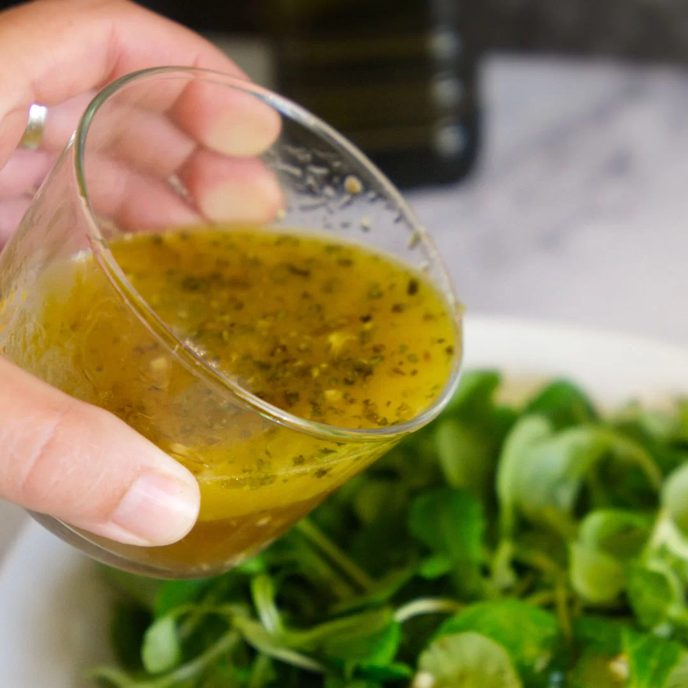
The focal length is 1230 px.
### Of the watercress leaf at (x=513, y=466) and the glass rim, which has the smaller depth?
glass rim

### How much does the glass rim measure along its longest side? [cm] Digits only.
7.1

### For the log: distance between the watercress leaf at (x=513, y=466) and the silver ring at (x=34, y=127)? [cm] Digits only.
13.1

